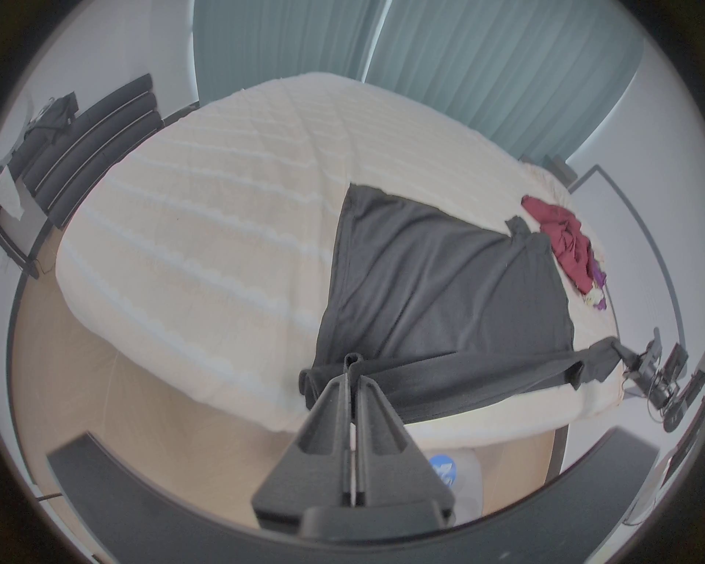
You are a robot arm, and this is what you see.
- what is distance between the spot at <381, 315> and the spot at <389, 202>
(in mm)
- approx. 170 millimetres
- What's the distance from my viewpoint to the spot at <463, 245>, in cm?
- approx. 27.7 centimetres
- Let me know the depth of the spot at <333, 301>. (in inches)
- approx. 7.6 inches
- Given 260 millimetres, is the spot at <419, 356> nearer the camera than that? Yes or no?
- yes
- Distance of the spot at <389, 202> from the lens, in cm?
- approx. 26.7 centimetres
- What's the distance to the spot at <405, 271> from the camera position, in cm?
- approx. 22.7 centimetres
